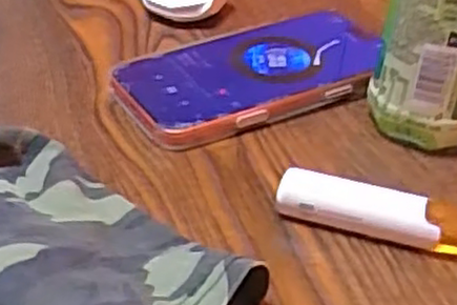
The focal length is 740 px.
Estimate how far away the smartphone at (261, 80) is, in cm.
43.3
